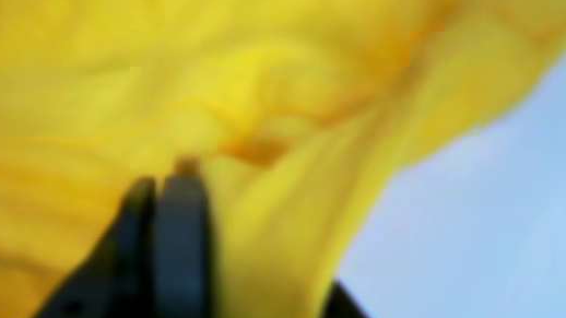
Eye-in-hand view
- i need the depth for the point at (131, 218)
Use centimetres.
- About 9.7 cm.
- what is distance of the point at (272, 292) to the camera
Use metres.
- About 0.085 m.
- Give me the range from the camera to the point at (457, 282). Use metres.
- About 0.177 m.
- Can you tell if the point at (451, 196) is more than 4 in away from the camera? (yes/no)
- Yes.
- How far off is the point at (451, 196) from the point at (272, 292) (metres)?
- About 0.107 m.
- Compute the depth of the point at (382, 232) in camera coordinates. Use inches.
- About 7.2 in.
